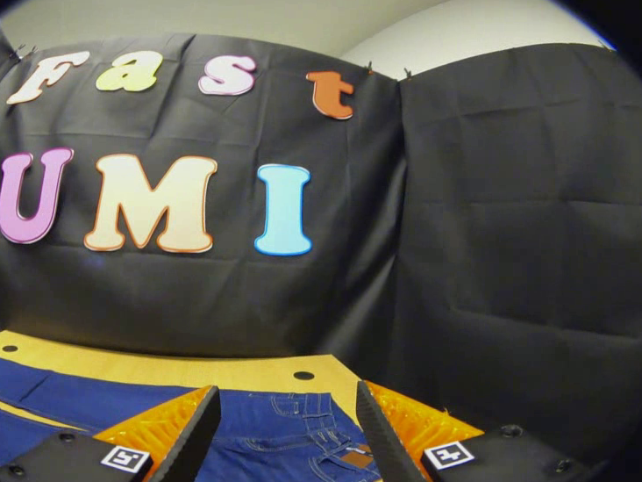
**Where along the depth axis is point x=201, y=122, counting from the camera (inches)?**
28.3in.

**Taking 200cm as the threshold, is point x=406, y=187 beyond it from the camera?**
No.

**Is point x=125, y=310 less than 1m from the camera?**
Yes.

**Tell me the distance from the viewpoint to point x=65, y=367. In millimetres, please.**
403mm.

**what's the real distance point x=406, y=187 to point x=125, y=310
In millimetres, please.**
1044mm.

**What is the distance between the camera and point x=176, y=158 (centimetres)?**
68.1cm.

